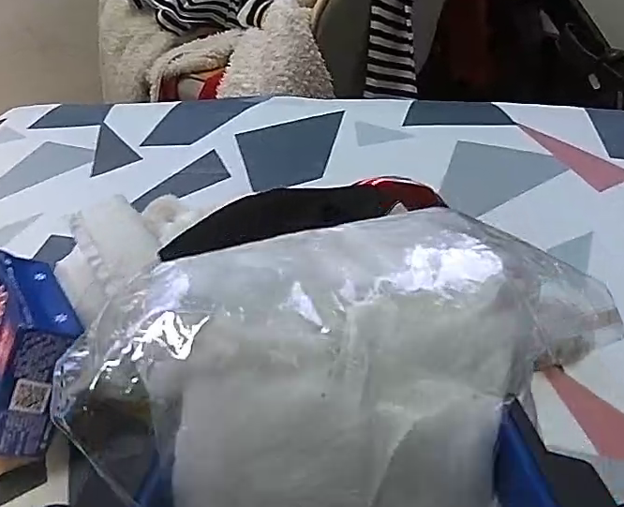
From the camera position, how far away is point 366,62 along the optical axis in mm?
746

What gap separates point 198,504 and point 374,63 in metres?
0.726

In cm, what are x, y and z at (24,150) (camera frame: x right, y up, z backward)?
(-32.7, 11.8, -59.2)

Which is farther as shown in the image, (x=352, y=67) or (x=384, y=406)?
(x=352, y=67)

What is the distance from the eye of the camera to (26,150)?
592 mm

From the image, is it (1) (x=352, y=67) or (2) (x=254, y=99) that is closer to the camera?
(2) (x=254, y=99)

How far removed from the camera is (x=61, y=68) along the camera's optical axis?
1079 mm

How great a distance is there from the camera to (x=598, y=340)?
0.291m

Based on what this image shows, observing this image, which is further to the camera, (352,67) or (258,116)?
(352,67)

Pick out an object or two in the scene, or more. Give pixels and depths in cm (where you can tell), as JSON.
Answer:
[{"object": "clear plastic bag", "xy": [334, 415]}, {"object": "blue box", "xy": [17, 363], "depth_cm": 24.2}]

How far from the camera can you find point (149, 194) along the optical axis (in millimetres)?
479

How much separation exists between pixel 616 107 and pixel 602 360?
653mm

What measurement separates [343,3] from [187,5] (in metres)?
0.325

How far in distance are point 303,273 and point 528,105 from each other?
1.622 ft

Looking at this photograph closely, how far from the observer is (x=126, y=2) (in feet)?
3.051

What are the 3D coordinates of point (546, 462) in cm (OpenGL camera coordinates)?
(4.0, -3.6, -8.9)

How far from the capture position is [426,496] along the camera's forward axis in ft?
0.343

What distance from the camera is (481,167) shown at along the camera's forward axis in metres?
0.453
